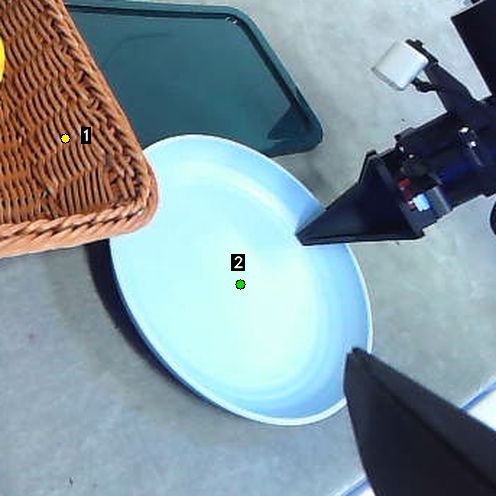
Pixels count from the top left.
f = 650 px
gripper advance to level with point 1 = 27.5 cm
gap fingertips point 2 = 32.4 cm
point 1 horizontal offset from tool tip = 5.5 cm left
